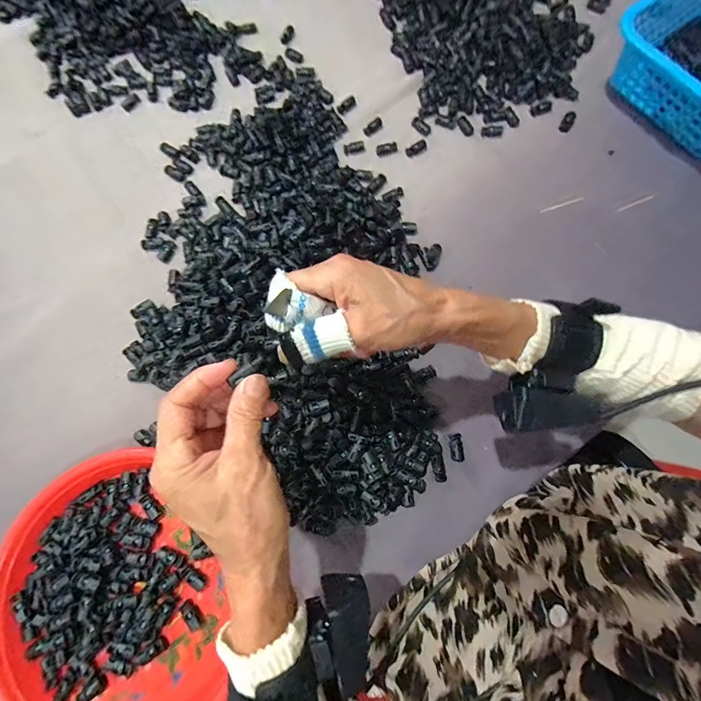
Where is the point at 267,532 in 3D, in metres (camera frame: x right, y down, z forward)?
(-0.045, 0.100, 0.206)

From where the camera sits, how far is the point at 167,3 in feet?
1.799

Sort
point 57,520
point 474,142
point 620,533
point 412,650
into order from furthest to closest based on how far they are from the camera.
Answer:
point 474,142
point 57,520
point 412,650
point 620,533

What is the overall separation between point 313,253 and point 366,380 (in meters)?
0.150

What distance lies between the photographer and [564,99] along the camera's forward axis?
50.1 centimetres

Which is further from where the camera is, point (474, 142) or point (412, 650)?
point (474, 142)

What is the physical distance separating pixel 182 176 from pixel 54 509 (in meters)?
0.419

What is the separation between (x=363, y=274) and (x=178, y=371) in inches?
10.23

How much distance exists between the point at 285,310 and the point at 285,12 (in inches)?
23.52

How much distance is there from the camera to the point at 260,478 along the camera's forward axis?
0.207m

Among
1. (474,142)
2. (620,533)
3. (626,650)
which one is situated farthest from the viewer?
(474,142)

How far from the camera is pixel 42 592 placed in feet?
1.186

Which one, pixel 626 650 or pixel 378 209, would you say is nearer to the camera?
pixel 626 650

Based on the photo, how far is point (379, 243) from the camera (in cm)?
43.4

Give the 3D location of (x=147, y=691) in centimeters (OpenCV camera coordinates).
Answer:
(-18.9, 31.6, 34.9)

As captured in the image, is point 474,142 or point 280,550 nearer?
point 280,550

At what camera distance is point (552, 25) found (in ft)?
1.714

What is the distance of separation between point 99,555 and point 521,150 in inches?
26.57

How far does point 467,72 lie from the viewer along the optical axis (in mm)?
517

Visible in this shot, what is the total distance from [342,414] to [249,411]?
0.167 metres

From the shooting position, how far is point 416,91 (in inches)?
20.33

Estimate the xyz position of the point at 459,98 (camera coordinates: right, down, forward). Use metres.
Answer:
(0.147, -0.341, 0.509)

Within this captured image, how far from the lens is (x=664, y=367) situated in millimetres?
265
